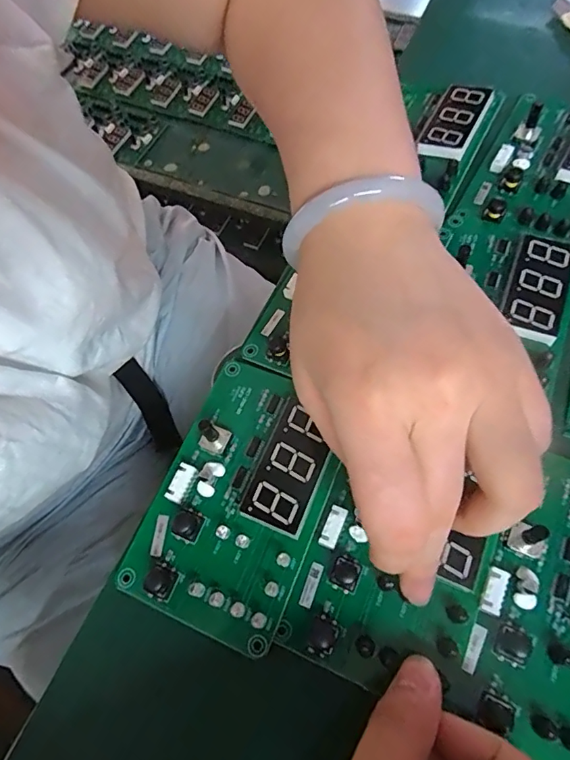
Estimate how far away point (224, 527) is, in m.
0.216
